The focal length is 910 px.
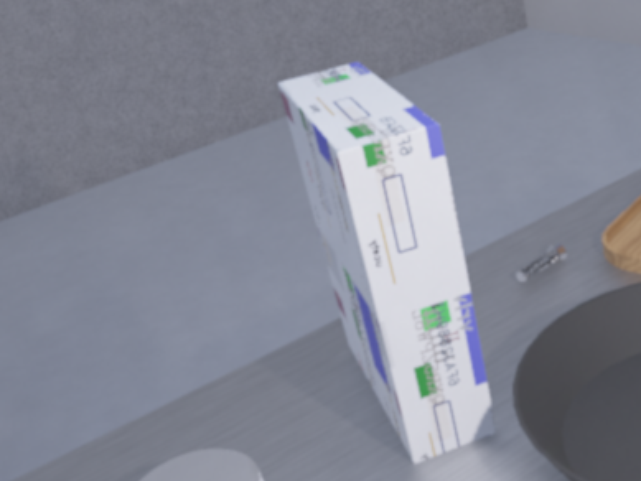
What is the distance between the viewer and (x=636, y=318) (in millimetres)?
624

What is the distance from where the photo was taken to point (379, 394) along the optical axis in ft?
2.117

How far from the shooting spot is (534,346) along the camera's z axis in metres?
0.592

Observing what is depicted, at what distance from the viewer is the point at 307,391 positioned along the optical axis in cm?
69.3

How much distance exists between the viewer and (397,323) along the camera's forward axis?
0.542m

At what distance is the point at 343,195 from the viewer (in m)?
0.521
